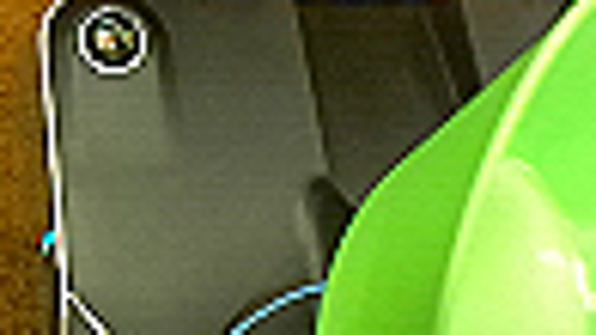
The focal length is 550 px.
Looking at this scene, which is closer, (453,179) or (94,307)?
(453,179)

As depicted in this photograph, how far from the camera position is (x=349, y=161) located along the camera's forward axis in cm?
51.2

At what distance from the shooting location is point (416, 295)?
0.378 ft

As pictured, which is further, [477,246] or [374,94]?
[374,94]

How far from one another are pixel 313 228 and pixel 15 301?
16.25 inches

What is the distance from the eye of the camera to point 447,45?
23.49 inches

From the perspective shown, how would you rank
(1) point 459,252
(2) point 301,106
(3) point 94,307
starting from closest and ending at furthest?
(1) point 459,252, (3) point 94,307, (2) point 301,106

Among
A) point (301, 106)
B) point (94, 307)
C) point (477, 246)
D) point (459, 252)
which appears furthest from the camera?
point (301, 106)

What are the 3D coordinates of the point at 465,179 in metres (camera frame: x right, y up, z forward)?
(0.034, -0.003, 0.116)

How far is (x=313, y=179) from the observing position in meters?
0.486

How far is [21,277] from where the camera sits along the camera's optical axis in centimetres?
65.2

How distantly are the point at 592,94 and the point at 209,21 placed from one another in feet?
1.207

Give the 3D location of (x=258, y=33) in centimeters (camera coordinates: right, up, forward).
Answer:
(-3.6, 12.0, 49.5)

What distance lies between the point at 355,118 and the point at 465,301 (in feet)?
1.172

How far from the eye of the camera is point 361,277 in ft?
0.477

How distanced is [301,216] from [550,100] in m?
0.320

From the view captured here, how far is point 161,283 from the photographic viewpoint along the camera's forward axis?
1.386 feet

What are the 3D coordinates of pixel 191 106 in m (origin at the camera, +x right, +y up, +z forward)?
(-0.090, 0.051, 0.460)

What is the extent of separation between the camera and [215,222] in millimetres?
448

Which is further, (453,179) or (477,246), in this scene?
(477,246)

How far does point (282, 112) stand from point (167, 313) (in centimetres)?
19.6

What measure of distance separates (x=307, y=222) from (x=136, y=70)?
0.192 m

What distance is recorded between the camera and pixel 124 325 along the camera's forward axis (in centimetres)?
40.5
